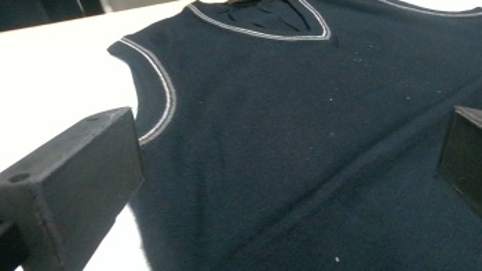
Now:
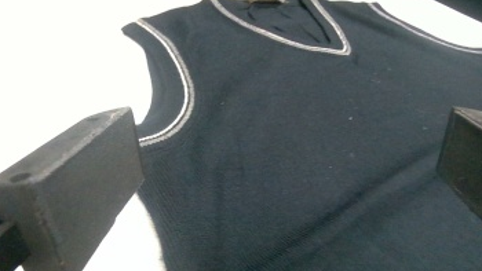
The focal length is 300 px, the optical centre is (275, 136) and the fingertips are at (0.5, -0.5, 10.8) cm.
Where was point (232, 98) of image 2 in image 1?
[211, 96]
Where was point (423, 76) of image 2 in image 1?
[406, 47]
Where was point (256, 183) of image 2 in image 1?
[237, 172]
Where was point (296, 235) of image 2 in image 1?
[276, 215]
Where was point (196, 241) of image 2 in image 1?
[175, 229]
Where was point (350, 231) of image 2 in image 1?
[328, 204]
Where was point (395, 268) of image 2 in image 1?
[375, 234]
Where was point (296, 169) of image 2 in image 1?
[277, 154]
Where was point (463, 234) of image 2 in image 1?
[445, 194]
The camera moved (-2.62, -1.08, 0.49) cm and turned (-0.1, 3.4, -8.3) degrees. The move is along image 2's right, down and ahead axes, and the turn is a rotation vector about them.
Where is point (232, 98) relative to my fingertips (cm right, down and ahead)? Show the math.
Same point in image 1: (211, 96)
Lens distortion: small
With the camera's turn undone = (211, 96) rotated by (0.1, -3.4, 8.3) degrees = (199, 85)
Parallax in x = 199 - 232 = -33 px
Pixels from centre = 199 - 275 = -76 px
Depth = (focal length * move right - pixels from centre * move ahead) / parallax = (300 * (-2.62) - (-76) * 0.49) / (-33) = (-786 - (-37.24)) / (-33) = -748.76 / (-33) = 22.7 cm
Right of the camera = (x - centre x) * depth / focal length = (232 - 275) * 22.7 / 300 = -3.3 cm
Down from the camera = (y - centre y) * depth / focal length = (98 - 136) * 22.7 / 300 = -2.9 cm
From the fingertips = (right, down, depth) - fingertips = (-3.3, -2.9, 22.7) - (0.5, -0.5, 10.8) = (-3.8, -2.4, 11.9) cm
If I closed now, would that point be between the fingertips? no
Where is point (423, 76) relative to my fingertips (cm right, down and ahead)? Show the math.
Same point in image 1: (406, 47)
Lens distortion: small
With the camera's turn undone = (406, 47) rotated by (0.1, -3.4, 8.3) degrees = (397, 67)
Parallax in x = 397 - 423 = -26 px
Pixels from centre = 397 - 275 = 122 px
Depth = (focal length * move right - pixels from centre * move ahead) / parallax = (300 * (-2.62) - 122 * 0.49) / (-26) = (-786 - 59.78) / (-26) = -845.78 / (-26) = 32.5 cm
Right of the camera = (x - centre x) * depth / focal length = (423 - 275) * 32.5 / 300 = 16.0 cm
Down from the camera = (y - centre y) * depth / focal length = (76 - 136) * 32.5 / 300 = -6.5 cm
From the fingertips = (right, down, depth) - fingertips = (16.0, -6.5, 32.5) - (0.5, -0.5, 10.8) = (15.5, -6.0, 21.7) cm
If I closed now, would that point be between the fingertips? no
